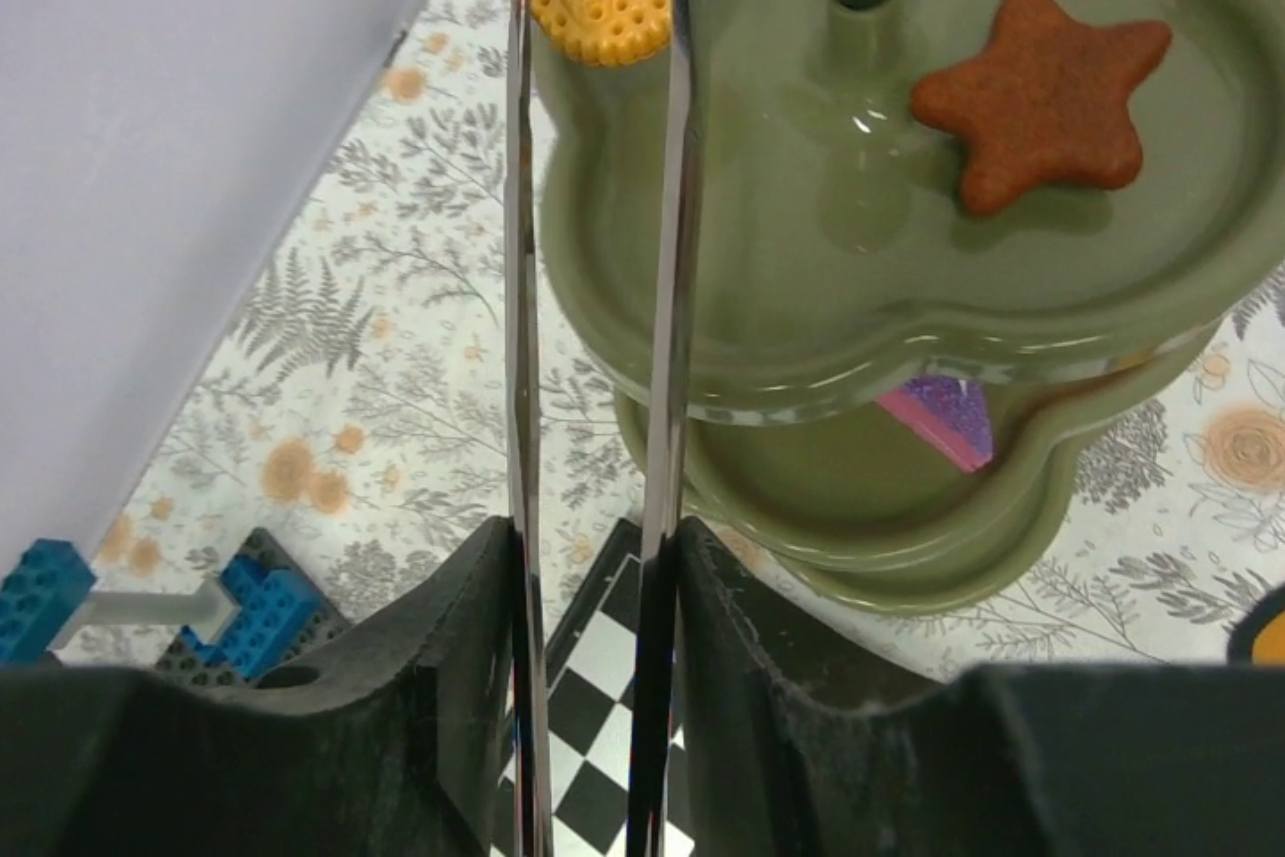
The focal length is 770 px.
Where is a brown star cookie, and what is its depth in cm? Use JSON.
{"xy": [1039, 108], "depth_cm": 17.0}
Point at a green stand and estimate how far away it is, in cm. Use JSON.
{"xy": [834, 304], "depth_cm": 18.9}
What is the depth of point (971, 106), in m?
0.176
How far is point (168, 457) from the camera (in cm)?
58.5
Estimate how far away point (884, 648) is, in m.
0.396
